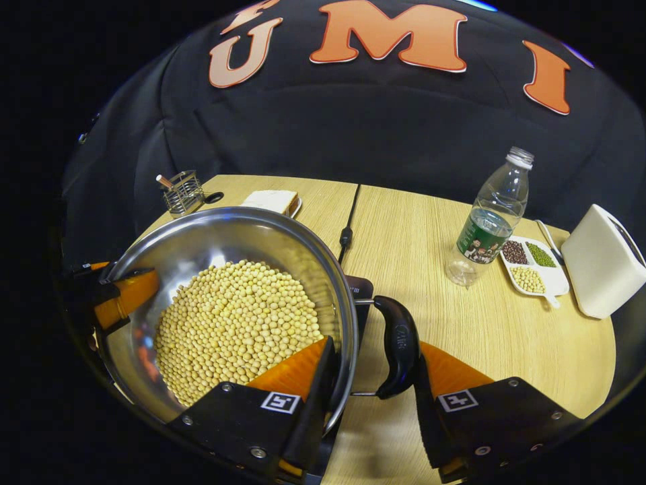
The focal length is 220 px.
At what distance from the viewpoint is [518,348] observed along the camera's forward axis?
6.48 inches

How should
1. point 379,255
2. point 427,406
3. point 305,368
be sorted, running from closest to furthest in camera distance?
point 427,406
point 305,368
point 379,255

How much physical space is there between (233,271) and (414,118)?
527mm

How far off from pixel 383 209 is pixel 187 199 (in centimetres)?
45.6

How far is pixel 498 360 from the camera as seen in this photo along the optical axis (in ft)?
0.537

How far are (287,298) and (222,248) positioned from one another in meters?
0.112

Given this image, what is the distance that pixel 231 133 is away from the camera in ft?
1.799

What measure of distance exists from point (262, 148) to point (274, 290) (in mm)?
543

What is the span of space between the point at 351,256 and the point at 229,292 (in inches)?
7.79

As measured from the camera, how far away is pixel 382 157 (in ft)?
1.721

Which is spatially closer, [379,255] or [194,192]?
[379,255]

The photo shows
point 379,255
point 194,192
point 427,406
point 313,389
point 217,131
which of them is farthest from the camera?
point 217,131

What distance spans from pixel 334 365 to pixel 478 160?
60.3 centimetres

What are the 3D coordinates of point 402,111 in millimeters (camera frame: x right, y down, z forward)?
(173, -368, 408)

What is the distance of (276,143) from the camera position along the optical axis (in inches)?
22.09

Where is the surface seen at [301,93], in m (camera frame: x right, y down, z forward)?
(-0.083, -0.434, 0.430)

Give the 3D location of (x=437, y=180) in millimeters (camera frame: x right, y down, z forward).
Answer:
(309, -201, 510)

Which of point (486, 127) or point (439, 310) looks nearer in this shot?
point (439, 310)

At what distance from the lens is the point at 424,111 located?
387mm

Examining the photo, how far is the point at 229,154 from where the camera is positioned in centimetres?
61.3

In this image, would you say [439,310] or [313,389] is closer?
[313,389]

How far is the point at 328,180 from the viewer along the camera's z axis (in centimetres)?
62.8

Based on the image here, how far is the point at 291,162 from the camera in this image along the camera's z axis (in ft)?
1.988
